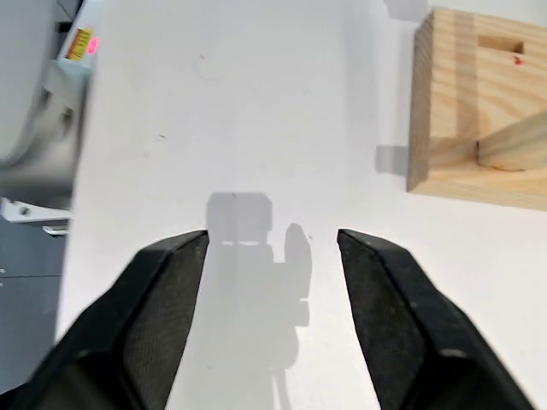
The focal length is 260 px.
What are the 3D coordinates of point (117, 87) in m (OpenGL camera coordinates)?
(-0.115, 0.098, -0.191)

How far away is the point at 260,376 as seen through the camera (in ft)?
0.53

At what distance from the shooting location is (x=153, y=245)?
7.8cm

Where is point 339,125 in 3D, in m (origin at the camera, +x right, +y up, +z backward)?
(0.049, 0.071, -0.191)

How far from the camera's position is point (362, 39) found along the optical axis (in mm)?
205

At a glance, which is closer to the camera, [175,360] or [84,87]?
[175,360]

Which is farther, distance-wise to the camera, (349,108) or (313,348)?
(349,108)

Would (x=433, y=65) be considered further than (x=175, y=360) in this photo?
Yes

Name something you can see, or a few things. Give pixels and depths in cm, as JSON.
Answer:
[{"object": "seat board", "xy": [453, 102], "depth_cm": 17.0}]

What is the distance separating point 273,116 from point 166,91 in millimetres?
81

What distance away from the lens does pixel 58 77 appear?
16.8cm

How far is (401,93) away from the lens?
197 millimetres

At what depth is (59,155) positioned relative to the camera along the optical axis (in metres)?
0.17

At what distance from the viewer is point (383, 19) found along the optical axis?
0.21m

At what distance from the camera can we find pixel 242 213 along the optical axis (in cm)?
17.8

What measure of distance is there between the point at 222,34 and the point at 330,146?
0.399 ft

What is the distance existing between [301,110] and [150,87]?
112mm

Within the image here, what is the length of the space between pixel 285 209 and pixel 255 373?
105 mm
